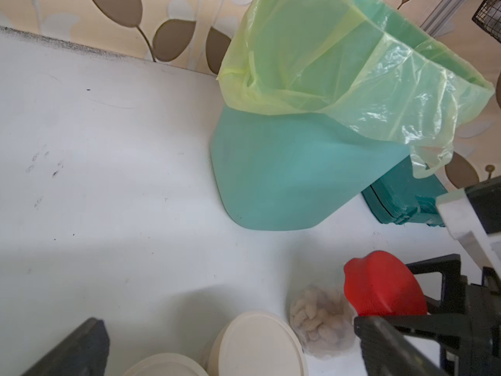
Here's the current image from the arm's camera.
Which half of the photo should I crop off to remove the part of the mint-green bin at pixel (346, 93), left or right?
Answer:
right
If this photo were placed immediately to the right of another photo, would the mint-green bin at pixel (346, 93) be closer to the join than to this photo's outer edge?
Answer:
no
